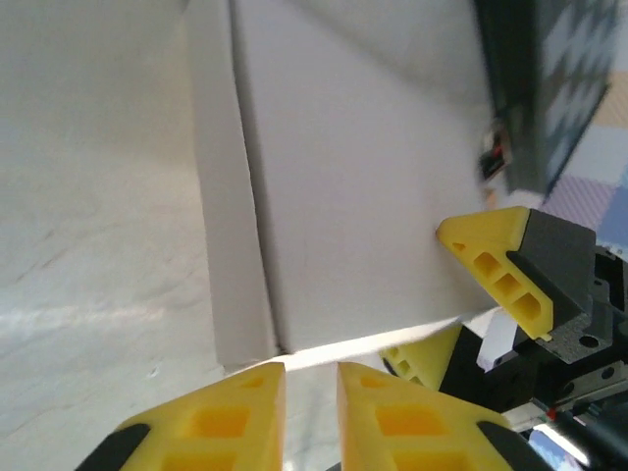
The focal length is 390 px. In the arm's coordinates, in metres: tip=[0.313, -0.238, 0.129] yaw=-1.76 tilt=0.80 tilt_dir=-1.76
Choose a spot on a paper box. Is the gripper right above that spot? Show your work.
Paper box: at (363, 196)
Where the gripper would land: (263, 347)
Error right in the picture ≈ 0.067 m
Error up in the picture ≈ 0.020 m
Picture right, in the arm's axes = (cos(yaw), sin(yaw)) = (cos(-1.76), sin(-1.76)) = (-0.188, -0.982)
Picture up, in the arm's axes = (-sin(yaw), cos(yaw)) = (0.982, -0.188)
Move = error right × picture right + error up × picture up = 0.067 × (-0.188, -0.982) + 0.020 × (0.982, -0.188) = (0.007, -0.070) m
New position = tip + move = (0.313, -0.238) + (0.007, -0.070) = (0.320, -0.308) m
Distance to move = √(0.007² + (-0.070)²) = 0.070 m
Lined up (within 0.02 m)? 0.070 ≥ 0.02, so no
